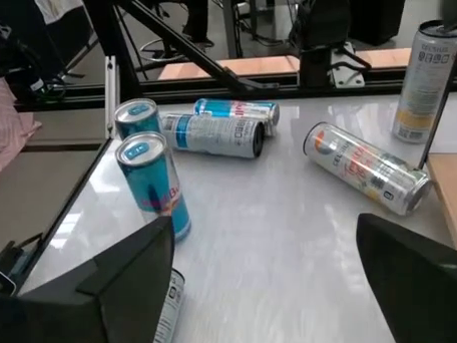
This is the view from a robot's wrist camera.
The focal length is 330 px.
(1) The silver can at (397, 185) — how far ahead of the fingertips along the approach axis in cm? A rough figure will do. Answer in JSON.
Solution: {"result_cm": 24}
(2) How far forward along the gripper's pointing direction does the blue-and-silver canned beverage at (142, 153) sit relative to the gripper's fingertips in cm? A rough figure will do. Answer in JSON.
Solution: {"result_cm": 21}
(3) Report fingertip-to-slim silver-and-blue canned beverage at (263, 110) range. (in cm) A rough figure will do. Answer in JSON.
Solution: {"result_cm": 40}
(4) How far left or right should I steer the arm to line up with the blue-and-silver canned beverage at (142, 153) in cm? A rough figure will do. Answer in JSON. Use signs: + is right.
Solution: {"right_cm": -10}
